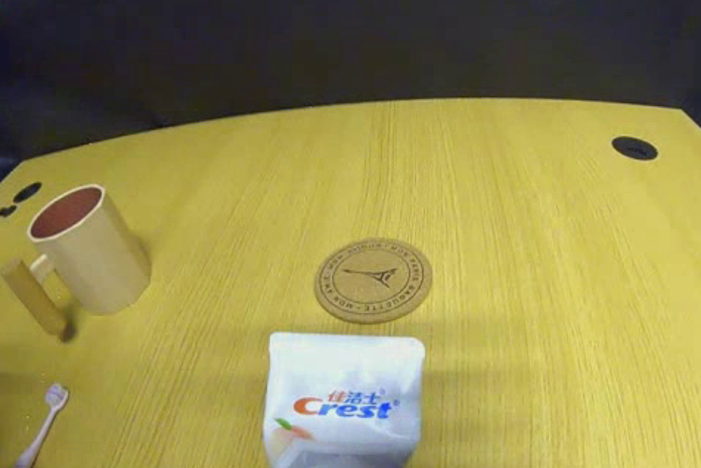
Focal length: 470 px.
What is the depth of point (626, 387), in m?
0.25
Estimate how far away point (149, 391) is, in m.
0.33
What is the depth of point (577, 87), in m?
0.48
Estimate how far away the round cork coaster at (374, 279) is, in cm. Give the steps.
Actual span ≈ 9.0 cm
Edges: (315, 281), (430, 281)
Span in pixels = 430 − 315 = 115 px
Depth = focal length × actual span / span in pixels = 470 × 9.0 / 115 = 36.8 cm
